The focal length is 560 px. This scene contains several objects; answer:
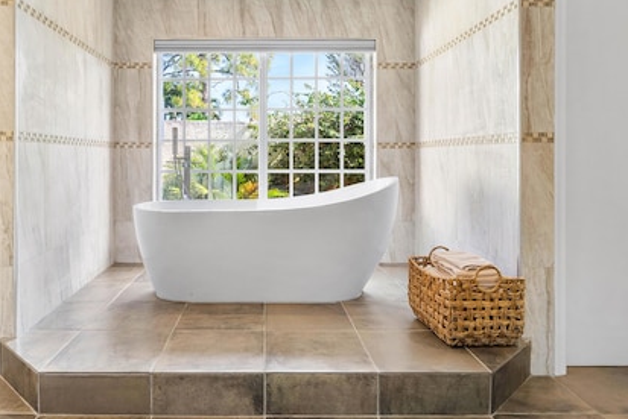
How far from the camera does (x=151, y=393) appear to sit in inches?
88.8

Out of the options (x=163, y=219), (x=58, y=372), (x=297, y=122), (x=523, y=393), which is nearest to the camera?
(x=58, y=372)

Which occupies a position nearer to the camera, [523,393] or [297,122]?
[523,393]

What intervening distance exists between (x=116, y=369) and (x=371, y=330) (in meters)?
1.24

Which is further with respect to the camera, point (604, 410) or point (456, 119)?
point (456, 119)

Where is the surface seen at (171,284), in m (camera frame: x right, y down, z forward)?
(-0.84, 0.44, 3.28)

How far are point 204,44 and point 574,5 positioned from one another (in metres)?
2.65

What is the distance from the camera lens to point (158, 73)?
4432 millimetres

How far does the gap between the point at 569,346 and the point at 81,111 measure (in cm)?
305

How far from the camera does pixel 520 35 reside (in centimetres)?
268

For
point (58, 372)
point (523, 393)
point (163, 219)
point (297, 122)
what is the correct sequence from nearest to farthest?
point (58, 372)
point (523, 393)
point (163, 219)
point (297, 122)

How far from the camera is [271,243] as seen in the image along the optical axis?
319 cm

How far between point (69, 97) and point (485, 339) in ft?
8.55

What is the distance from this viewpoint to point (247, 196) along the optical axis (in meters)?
4.61

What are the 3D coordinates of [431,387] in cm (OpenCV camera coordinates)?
(46, 71, 239)

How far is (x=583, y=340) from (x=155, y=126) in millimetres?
3247

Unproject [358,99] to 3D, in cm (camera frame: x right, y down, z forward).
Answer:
(36, -91, 465)

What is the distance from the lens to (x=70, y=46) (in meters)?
3.21

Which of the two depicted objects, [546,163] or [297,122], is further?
[297,122]

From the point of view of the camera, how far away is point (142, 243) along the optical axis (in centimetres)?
327

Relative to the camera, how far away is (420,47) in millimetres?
4379

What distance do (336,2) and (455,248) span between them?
2119 millimetres

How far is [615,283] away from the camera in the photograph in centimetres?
290
